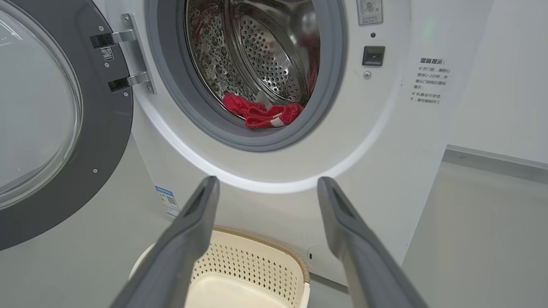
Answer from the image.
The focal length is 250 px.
[request] Depth comparison between the spot at <519, 84> and the spot at <228, 151>: which is farther?
[reply] The spot at <519, 84>.
[request] Depth comparison between the spot at <213, 151> and the spot at <105, 141>: which is farther?
[reply] The spot at <213, 151>.
[request] Depth comparison between the spot at <83, 43> and the spot at <260, 52>: which is farther?
[reply] The spot at <260, 52>.
[request] Taking depth into account, what's the distance between the spot at <105, 141> and the spot at <228, 151> in cm?
[reply] 20.3 centimeters.
[request] Any idea how far the spot at <83, 43> is from the spot at <519, 84> in cm?
[reply] 93.9 centimeters.
[request] What distance is the spot at <116, 155> from the camera at in cm?
[reply] 41.5 centimeters.
